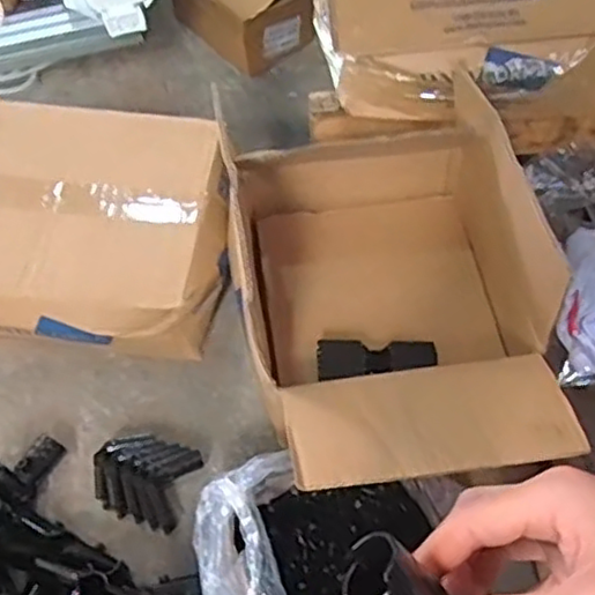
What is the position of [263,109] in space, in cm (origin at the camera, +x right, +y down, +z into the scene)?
(-4.8, -28.1, 115.1)

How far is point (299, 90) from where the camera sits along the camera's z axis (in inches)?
46.00

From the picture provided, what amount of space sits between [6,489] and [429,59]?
624 millimetres

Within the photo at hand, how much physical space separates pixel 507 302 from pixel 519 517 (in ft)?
1.844

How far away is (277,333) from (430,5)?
39.2 centimetres

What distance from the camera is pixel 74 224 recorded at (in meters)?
0.892

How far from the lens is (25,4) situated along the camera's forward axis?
1.282 metres

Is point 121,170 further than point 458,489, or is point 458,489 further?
point 121,170

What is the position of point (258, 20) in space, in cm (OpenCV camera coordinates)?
(-5.6, -40.5, 113.4)

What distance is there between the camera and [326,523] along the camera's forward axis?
2.531 feet

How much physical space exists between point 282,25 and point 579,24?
0.527 m

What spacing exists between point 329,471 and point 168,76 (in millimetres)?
773

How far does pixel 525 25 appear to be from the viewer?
2.530 ft

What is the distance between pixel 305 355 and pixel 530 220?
30.8cm

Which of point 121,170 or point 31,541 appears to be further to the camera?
point 121,170

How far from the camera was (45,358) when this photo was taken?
3.027ft

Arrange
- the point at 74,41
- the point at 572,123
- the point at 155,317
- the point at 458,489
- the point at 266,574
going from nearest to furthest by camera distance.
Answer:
the point at 266,574 < the point at 458,489 < the point at 155,317 < the point at 572,123 < the point at 74,41

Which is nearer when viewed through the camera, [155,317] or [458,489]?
[458,489]

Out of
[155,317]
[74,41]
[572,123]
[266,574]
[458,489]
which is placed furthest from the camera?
[74,41]

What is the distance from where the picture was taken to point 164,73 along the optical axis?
120.0 centimetres

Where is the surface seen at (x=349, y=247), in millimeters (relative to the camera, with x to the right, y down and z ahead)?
(70, -66, 1008)

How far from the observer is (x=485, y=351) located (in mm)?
851

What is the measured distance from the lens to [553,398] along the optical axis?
68.2 centimetres
